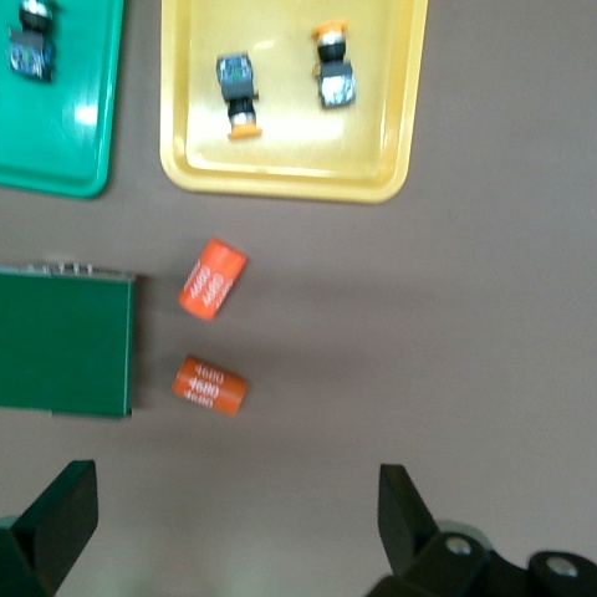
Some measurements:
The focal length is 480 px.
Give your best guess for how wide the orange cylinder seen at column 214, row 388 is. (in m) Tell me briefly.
Looks like 0.047 metres.
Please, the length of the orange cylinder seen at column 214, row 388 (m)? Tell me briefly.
Probably 0.079 metres.
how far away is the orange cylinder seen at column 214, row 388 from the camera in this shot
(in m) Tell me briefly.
Estimated at 0.555 metres.
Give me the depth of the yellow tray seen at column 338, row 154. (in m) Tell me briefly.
Roughly 0.536 metres from the viewpoint.
